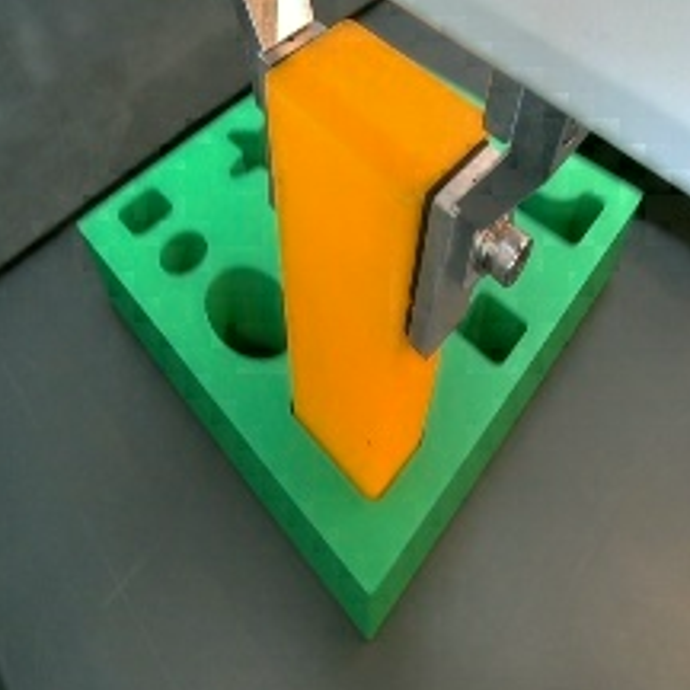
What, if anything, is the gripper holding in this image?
The gripper is holding a tall orange block between its fingers.
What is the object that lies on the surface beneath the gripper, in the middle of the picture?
It is a green board with variously shaped holes cut into it.
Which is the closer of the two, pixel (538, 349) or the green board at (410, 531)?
Checking pixel (538, 349) against the green board at (410, 531), the one with less depth is the green board at (410, 531).
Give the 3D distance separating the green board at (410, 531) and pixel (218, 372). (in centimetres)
From the green board at (410, 531) to pixel (218, 372) it is 10.3 cm.
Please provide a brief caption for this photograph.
Robot gripper at a shape-sorting board
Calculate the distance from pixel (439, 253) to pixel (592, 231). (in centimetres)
A straight line from pixel (439, 253) to pixel (592, 231) would be 19.3 cm long.
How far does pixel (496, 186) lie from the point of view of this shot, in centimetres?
The camera is separated from pixel (496, 186) by 10.7 cm.
